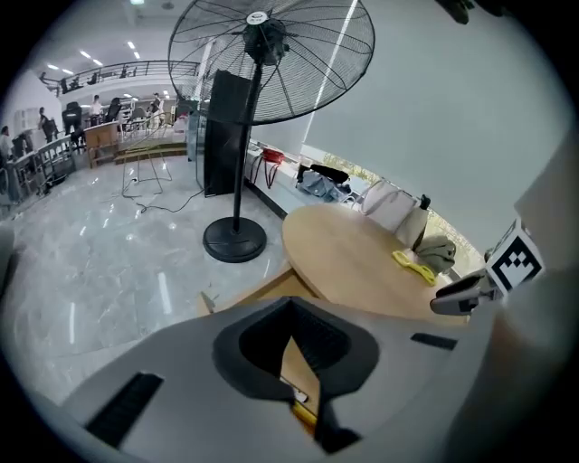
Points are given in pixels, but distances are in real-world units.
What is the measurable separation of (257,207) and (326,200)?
0.70 metres

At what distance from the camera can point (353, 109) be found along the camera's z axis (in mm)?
652

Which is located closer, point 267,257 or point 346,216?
point 346,216

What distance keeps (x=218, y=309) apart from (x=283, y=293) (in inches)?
6.22

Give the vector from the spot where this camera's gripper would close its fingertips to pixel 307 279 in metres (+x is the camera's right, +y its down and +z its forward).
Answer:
(0.027, 0.039, 0.135)

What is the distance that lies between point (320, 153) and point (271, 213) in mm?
677

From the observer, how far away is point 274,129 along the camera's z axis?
1.19 m

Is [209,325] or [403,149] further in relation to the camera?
[403,149]

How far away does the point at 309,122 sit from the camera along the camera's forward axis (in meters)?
0.90

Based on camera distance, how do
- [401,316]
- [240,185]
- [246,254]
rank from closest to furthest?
[401,316]
[240,185]
[246,254]

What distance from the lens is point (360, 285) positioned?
25.5 centimetres

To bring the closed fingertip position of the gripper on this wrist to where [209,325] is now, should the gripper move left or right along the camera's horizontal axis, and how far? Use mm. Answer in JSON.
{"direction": "left", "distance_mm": 52}

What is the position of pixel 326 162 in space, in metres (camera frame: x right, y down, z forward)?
(0.321, -0.580, 1.064)

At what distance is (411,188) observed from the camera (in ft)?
1.92

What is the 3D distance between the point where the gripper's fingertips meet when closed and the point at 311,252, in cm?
19.4

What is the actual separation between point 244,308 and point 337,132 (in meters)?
1.07

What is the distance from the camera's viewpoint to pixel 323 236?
35.9 centimetres

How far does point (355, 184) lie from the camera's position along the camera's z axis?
941 mm

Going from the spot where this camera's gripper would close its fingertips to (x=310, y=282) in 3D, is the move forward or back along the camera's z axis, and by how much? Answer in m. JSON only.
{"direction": "forward", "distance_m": 0.129}

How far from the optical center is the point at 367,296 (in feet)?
0.78

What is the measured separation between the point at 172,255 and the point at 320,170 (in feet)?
3.32

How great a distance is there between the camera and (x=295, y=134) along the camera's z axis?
1.02 metres

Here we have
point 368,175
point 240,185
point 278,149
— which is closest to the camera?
point 240,185

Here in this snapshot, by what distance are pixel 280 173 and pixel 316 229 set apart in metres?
0.79

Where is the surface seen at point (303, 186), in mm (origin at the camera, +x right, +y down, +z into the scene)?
(93, -268, 806)

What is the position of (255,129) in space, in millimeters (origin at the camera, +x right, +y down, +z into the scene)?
(-394, -1220, 1403)

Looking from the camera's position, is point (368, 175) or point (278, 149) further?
point (278, 149)
